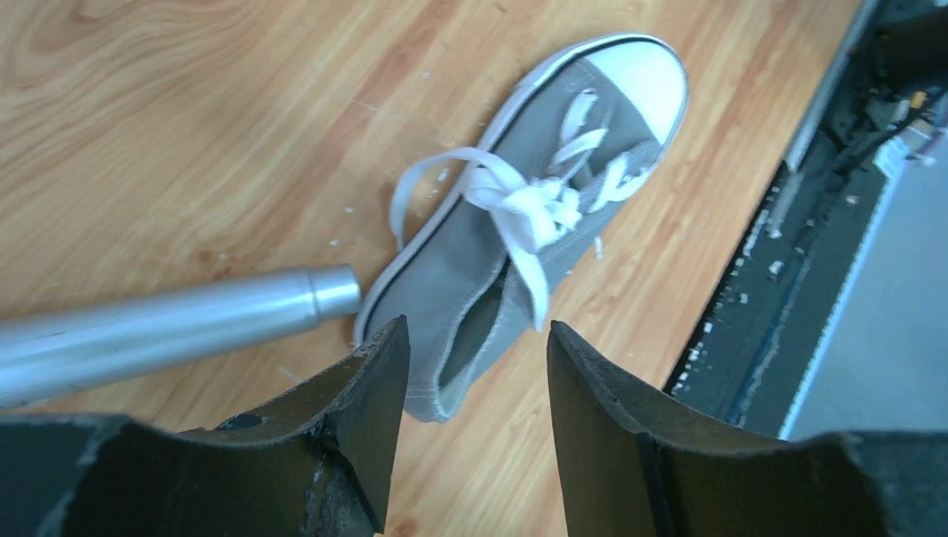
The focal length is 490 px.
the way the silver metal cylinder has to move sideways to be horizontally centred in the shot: right.
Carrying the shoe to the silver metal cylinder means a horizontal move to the left in the frame.
